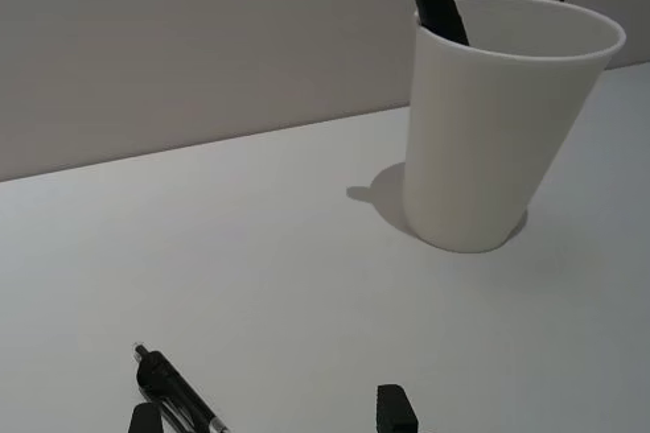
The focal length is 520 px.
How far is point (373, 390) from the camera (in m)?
0.229
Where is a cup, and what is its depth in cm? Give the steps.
Location: (504, 130)
Endpoints: (414, 69), (555, 152)
Apparent size = √((555 - 414)² + (152 - 69)²) = 164 px
Physical size ≈ 7.6 cm
Distance = focal length × physical size / apparent size = 520 × 7.6 / 164 = 24.1 cm
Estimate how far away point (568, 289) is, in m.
0.274
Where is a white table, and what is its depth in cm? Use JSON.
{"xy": [8, 312], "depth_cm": 25.9}
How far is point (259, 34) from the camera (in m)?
0.332
